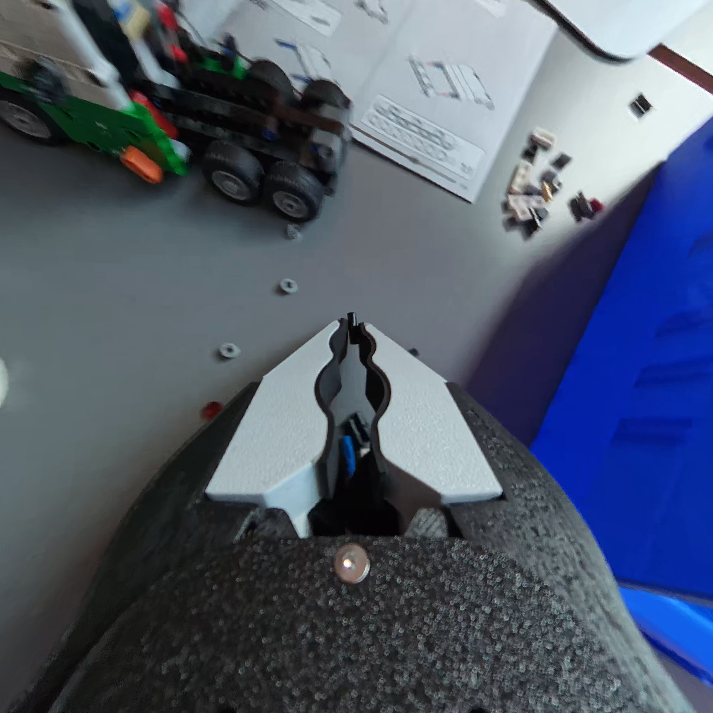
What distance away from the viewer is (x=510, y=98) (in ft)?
0.682

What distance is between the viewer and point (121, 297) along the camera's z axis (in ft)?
0.512

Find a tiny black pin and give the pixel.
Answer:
[351, 322]

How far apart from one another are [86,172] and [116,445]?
152mm

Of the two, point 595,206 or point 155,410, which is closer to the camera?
point 155,410

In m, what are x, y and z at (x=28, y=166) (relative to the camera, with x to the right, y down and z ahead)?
(-0.180, -0.104, 0.164)

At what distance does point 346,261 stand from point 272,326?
0.057 m

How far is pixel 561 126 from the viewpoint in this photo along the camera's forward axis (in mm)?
209

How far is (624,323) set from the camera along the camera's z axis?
5.91 inches

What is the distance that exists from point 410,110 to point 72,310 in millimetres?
231

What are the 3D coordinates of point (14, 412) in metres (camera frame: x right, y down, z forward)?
(-0.161, 0.026, 0.141)

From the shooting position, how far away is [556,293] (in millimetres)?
183

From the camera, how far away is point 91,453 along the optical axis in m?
0.141

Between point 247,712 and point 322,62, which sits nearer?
point 247,712

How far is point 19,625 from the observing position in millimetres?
125

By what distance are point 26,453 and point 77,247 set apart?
0.342 ft

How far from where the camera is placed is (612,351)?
0.146 m

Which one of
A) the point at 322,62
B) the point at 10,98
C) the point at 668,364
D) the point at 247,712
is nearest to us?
the point at 247,712
